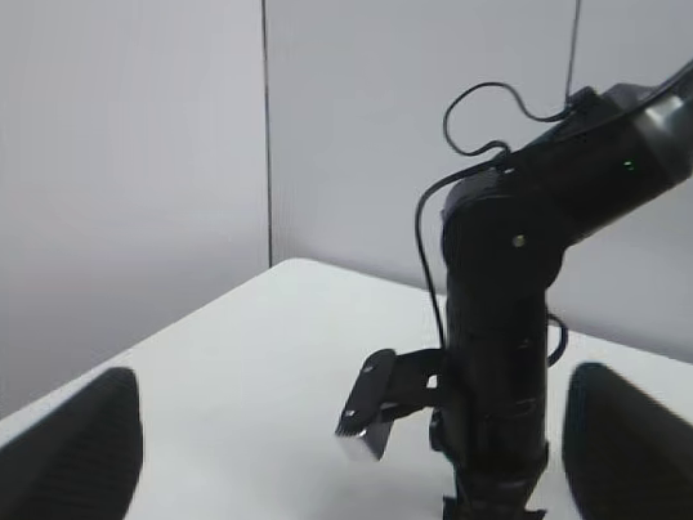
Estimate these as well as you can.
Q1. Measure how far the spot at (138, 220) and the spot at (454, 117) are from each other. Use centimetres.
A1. ~39.3 cm

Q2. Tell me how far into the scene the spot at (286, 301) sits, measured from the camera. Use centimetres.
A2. Approximately 77.9 cm.

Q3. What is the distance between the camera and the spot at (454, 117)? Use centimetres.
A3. Roughly 73.7 cm.

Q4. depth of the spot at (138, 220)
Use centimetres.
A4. 75.1 cm, roughly.

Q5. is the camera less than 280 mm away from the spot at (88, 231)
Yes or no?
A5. no

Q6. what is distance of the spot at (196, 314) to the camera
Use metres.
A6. It's 0.744 m away.

